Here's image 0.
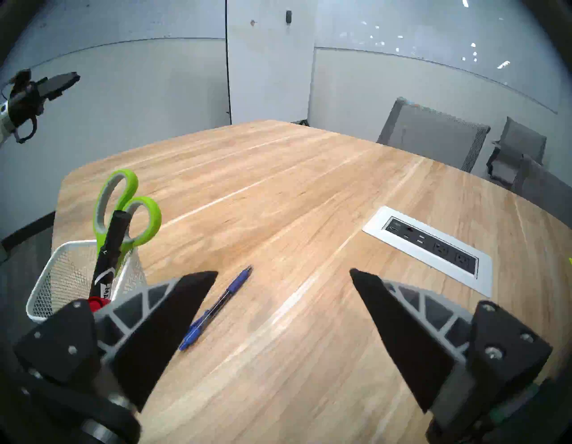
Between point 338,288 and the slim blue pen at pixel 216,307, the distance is 16.7 centimeters.
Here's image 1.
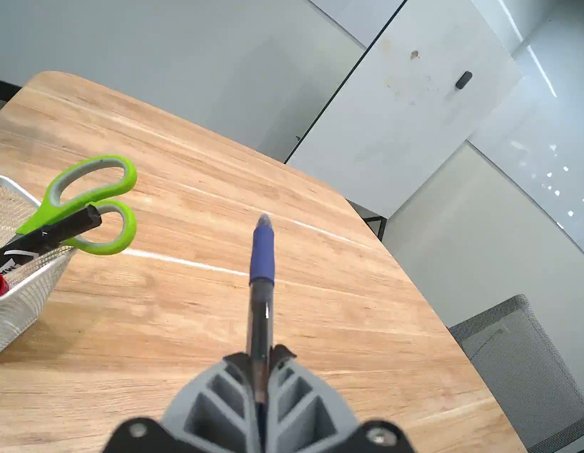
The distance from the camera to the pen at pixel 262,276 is 16.3 centimeters.
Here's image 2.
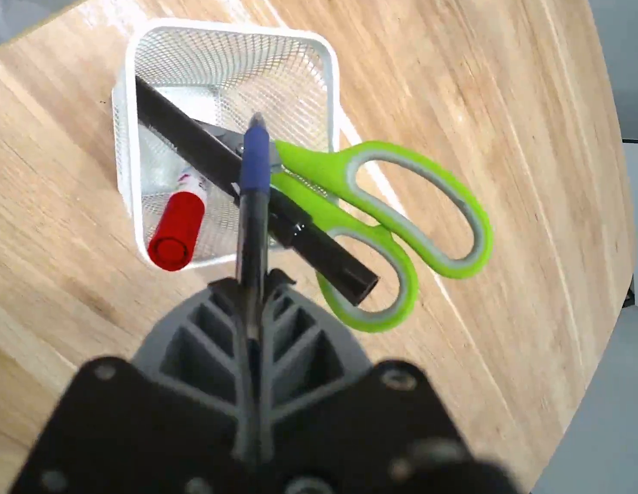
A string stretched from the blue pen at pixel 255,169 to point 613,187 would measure 81.9 centimeters.
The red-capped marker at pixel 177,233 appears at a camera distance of 15.1 centimeters.
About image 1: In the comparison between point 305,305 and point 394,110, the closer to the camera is point 305,305.
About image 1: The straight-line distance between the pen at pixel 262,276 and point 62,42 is 214.3 centimeters.
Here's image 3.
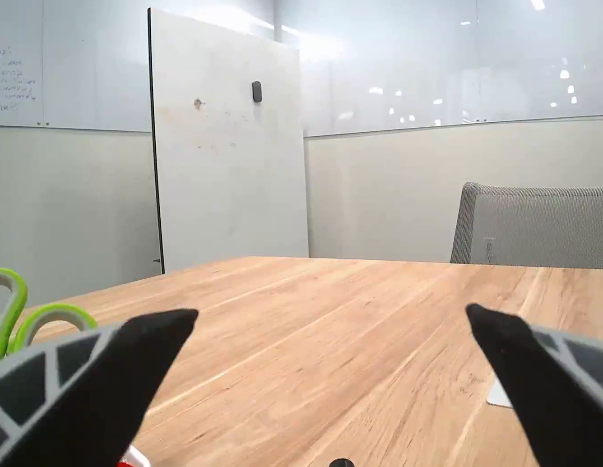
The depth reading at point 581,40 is 211.4 centimeters.
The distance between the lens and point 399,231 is 291.3 centimeters.
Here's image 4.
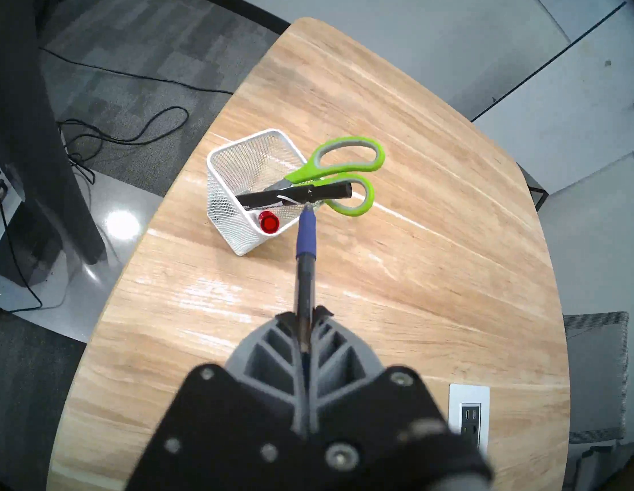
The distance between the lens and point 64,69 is 96.9 centimeters.
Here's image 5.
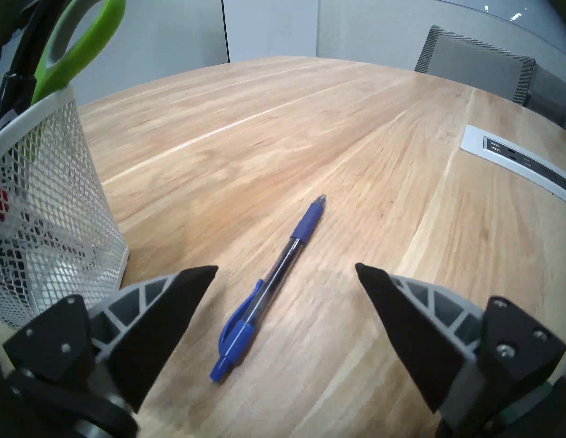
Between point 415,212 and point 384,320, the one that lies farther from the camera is point 415,212.
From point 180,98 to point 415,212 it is 46.6 centimeters.
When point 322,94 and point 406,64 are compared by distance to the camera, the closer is point 322,94.
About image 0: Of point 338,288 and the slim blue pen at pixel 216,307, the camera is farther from point 338,288.
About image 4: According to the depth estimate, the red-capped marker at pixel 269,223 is 23.6 centimeters from the camera.
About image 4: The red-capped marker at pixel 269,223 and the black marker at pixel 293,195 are 4.3 centimeters apart.
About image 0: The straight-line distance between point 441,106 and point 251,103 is 194.2 centimeters.
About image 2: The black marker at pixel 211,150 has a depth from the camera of 18.2 centimeters.
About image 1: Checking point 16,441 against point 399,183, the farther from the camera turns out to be point 399,183.
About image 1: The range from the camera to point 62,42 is 164.1 centimeters.
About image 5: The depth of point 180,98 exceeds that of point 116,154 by 16.3 centimeters.
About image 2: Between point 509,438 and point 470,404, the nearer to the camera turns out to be point 470,404.
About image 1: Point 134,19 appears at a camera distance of 171.3 centimeters.
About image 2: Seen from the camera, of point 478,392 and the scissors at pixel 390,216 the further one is point 478,392.
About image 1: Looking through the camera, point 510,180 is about 257.8 centimeters away.
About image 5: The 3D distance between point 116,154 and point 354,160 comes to 28.9 centimeters.
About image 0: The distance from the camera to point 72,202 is 43.4 centimeters.
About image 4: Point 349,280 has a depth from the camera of 40.2 centimeters.
